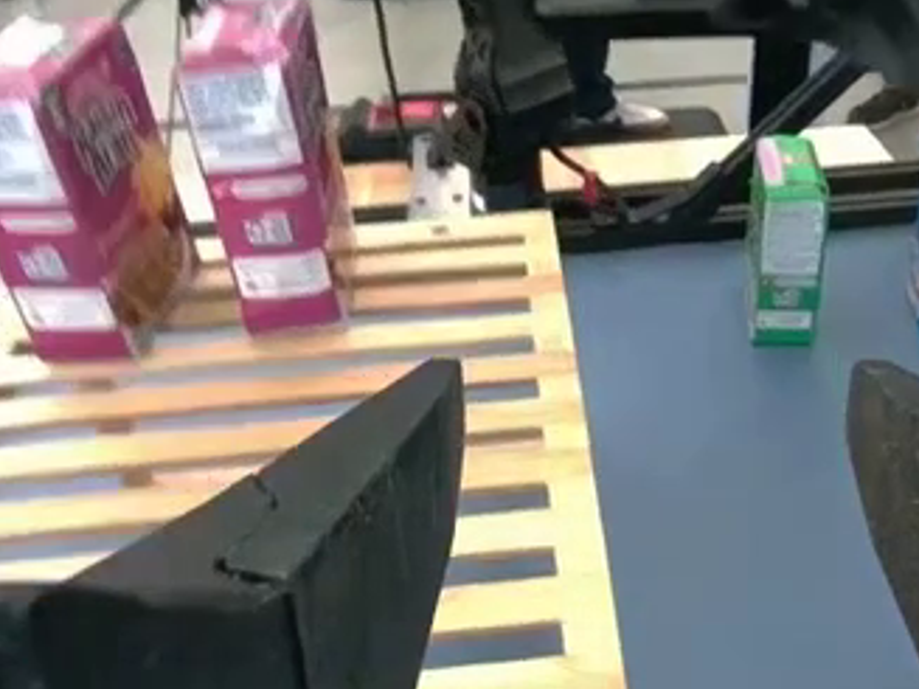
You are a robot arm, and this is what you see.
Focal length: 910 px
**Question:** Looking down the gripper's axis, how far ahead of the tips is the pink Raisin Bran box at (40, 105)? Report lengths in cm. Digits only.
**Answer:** 20.9

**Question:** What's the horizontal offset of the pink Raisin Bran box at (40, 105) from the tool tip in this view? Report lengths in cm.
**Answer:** left 19.4

